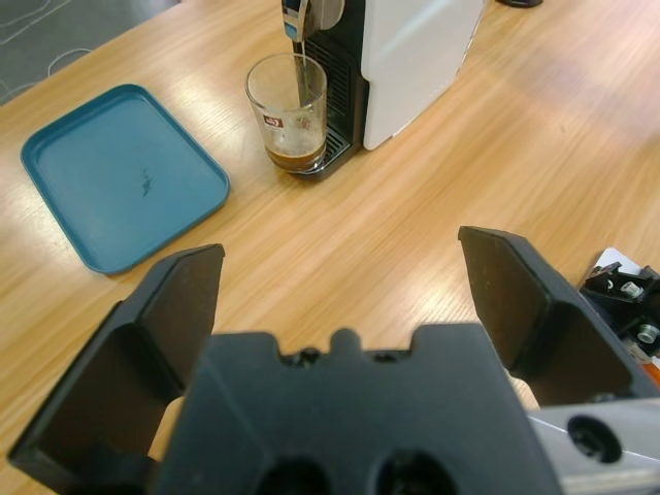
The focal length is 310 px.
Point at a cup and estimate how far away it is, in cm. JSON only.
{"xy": [287, 83], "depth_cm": 29.9}
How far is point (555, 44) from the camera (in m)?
0.463
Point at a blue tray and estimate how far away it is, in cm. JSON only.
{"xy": [125, 179], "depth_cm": 35.6}
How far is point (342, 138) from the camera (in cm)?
35.5
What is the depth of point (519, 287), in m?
0.084
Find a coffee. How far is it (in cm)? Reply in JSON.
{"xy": [299, 162], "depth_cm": 32.2}
